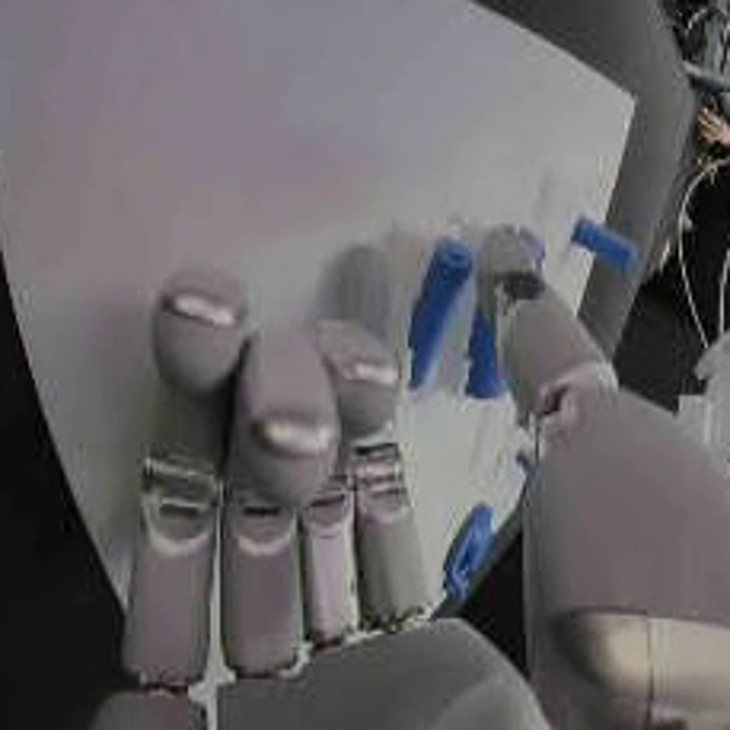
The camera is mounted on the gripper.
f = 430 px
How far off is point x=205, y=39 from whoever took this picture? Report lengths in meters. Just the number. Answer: 0.085
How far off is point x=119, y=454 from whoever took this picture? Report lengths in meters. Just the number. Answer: 0.109
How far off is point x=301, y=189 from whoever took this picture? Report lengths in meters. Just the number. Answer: 0.120
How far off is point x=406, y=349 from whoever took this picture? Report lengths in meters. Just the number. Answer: 0.182
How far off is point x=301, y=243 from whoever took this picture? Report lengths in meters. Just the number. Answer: 0.127
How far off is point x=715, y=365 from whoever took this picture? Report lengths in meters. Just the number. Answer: 0.323
